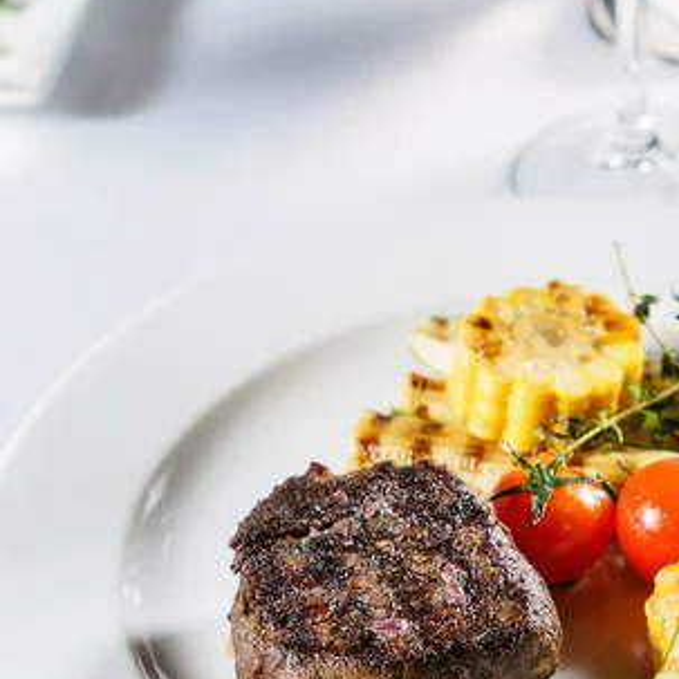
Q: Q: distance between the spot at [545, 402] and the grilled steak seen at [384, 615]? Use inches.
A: About 4.4 in, straight-line.
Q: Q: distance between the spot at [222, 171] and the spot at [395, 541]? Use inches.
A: About 10.3 in, straight-line.
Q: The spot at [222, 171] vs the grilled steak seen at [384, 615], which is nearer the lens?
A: It's the grilled steak seen at [384, 615].
